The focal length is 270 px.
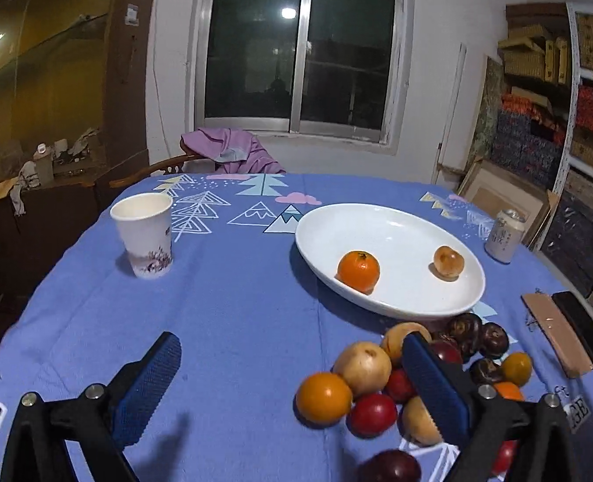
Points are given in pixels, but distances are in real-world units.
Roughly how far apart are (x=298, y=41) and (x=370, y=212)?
1.284m

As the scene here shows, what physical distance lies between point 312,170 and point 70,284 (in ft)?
4.437

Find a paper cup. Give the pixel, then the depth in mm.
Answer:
(143,234), 250 mm

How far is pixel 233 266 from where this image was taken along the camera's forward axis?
1.042 ft

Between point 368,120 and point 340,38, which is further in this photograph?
point 368,120

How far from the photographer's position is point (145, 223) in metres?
0.242

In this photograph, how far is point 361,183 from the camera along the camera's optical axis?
637 millimetres

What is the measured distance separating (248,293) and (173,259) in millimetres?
118

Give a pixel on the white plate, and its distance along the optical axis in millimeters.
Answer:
(405, 225), 423 millimeters

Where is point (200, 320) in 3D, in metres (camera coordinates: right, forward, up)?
(-0.091, 0.238, -0.075)

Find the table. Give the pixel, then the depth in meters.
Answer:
(229, 322), 0.241 meters

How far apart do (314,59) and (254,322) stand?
1.492 m

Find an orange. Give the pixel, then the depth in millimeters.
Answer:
(359, 270), 265 millimeters

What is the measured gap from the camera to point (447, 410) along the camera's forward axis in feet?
0.203

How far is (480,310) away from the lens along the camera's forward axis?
0.283 m

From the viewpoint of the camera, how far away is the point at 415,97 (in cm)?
127.5

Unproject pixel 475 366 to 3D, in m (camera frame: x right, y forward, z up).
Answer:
(0.165, 0.188, -0.111)

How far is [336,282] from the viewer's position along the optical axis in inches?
9.78

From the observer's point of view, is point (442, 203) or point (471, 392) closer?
point (471, 392)

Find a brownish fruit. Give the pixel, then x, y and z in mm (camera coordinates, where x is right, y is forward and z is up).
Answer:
(449,261), at (197, 309, -24)

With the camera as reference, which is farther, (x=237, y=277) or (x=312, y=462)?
(x=237, y=277)

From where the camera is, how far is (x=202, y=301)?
10.29 inches
